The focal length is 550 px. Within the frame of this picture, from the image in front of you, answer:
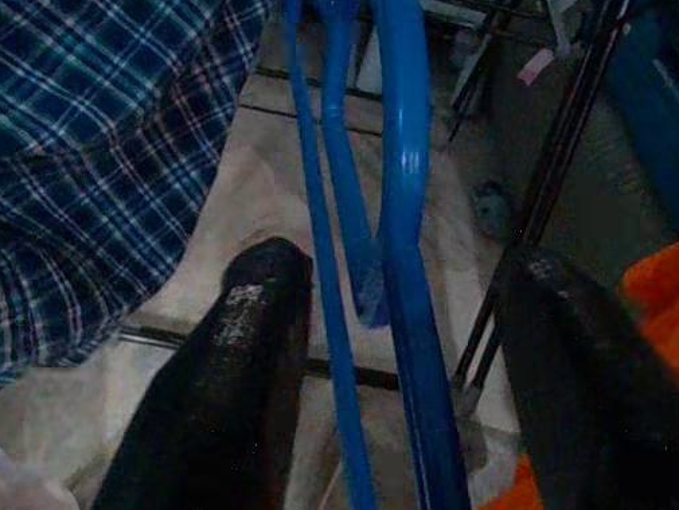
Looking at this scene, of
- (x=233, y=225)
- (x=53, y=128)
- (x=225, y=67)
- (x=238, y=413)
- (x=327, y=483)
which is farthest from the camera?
(x=233, y=225)

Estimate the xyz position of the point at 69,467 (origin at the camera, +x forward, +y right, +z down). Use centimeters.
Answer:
(67.1, -32.7, 25.8)

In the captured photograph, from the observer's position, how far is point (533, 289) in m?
0.086

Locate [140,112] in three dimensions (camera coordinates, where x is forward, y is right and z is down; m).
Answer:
(0.211, -0.076, -0.055)

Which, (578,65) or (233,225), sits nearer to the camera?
(578,65)

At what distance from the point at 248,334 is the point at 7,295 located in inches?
6.21

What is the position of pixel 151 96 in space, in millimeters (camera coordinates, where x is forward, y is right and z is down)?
(211, -72, -61)

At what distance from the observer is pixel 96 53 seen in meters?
0.193

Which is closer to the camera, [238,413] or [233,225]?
[238,413]

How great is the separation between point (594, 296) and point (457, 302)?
32.76 inches

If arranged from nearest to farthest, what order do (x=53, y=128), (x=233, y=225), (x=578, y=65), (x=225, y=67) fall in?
(x=53, y=128)
(x=225, y=67)
(x=578, y=65)
(x=233, y=225)

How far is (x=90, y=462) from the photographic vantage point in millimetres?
678

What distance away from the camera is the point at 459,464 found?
8.4 cm

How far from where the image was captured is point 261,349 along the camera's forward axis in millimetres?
67

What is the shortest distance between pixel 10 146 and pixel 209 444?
0.168 m

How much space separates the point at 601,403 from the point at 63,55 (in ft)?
0.640

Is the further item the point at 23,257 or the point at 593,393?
the point at 23,257

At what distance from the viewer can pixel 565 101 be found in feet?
1.865

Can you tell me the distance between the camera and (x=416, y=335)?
0.097 metres

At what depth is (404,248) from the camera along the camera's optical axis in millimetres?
111

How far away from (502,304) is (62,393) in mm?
751

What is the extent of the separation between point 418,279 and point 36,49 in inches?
6.09

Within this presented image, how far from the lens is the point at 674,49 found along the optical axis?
554mm
